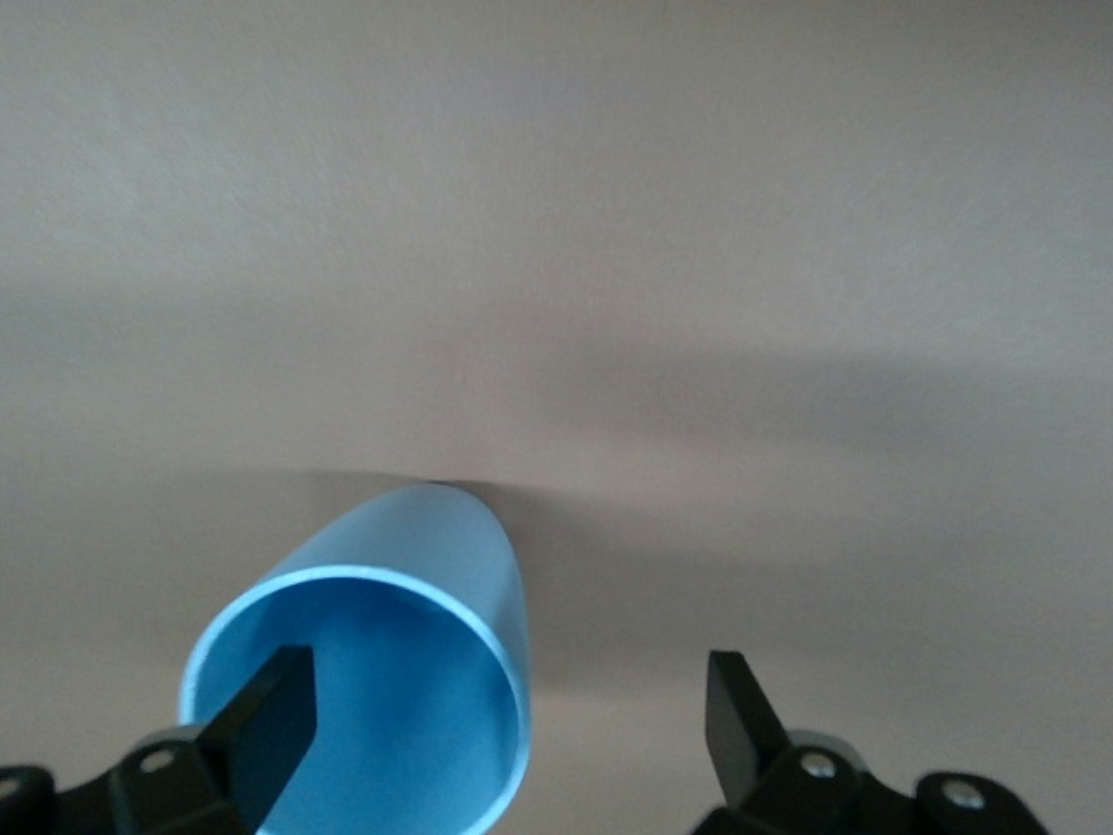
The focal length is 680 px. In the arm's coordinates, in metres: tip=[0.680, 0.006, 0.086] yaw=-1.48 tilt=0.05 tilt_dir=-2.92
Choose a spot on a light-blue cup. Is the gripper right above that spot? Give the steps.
Light-blue cup: pixel (435, 714)
Spot straight below the gripper: (516, 665)
Gap right in the image ≈ -0.026 m
Gap up in the image ≈ -0.036 m
Image right, in the arm's axes = (cos(yaw), sin(yaw)) = (cos(-1.48), sin(-1.48)) = (0.091, -0.996)
Image up, in the arm's axes = (-sin(yaw), cos(yaw)) = (0.996, 0.091)
Move = gap right · image right + gap up · image up = -0.026 · (0.091, -0.996) + (-0.036) · (0.996, 0.091) = (-0.038, 0.023) m
Target = tip + move = (0.680, 0.006) + (-0.038, 0.023) = (0.642, 0.029) m
Distance to move = √((-0.038)² + 0.023²) = 0.044 m
Lined up (within 0.02 m)? 0.044 ≥ 0.02, so no
